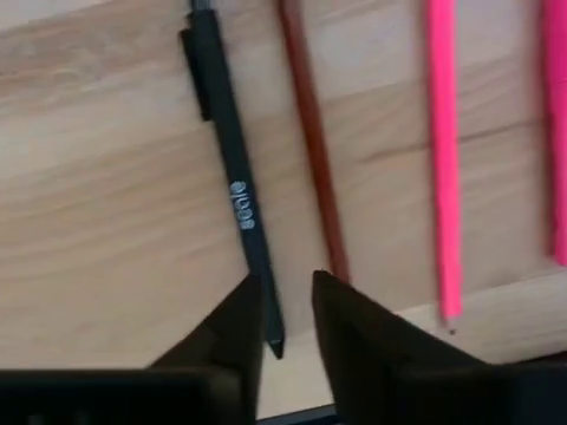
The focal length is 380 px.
Prompt: lateral offset of the brown pencil at column 333, row 243 from the gripper fingers (centimetres)?
Response: Right by 2.0 cm

Prompt: Would lining up on the black pen at column 202, row 39 mean heading right?
Response: Nope

Prompt: Looking at this photo, what's the depth of the black pen at column 202, row 39 (centimetres)?
Response: 11.6 cm

Prompt: Gripper aimed at the pink pencil at column 447, row 255, within 4 cm?
Response: Nope

